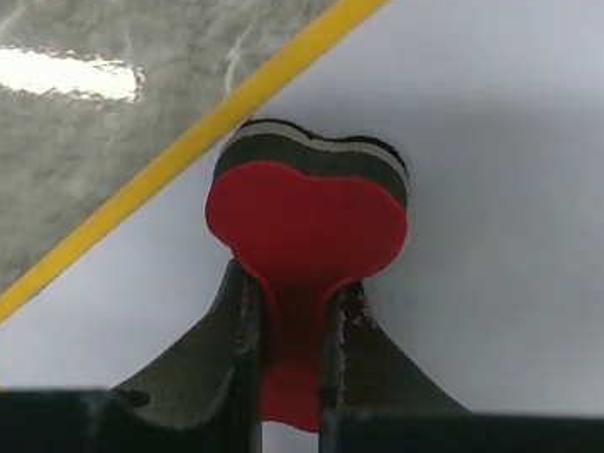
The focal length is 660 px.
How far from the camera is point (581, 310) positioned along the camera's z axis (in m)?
0.149

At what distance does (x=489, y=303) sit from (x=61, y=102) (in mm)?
156

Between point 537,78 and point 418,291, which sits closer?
point 537,78

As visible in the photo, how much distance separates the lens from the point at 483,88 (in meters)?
0.126

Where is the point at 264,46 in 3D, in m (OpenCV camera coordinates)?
(-0.013, -0.065, 0.237)

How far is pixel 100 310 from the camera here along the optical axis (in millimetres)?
183

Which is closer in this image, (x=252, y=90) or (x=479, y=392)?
(x=252, y=90)

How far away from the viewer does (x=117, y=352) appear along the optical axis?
7.40 inches

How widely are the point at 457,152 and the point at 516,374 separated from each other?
0.060m

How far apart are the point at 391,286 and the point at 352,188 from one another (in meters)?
0.042

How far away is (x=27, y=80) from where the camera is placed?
0.222m

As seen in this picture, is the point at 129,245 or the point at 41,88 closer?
the point at 129,245

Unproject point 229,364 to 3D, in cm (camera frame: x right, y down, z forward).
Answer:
(-1.0, 1.9, 9.1)

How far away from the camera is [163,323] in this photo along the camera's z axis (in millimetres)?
178

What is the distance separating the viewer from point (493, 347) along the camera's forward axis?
0.156m

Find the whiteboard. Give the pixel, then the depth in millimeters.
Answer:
(559, 213), 138 millimeters

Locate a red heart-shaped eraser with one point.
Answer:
[308, 223]

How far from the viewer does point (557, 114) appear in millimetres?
127

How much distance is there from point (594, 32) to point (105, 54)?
0.535ft
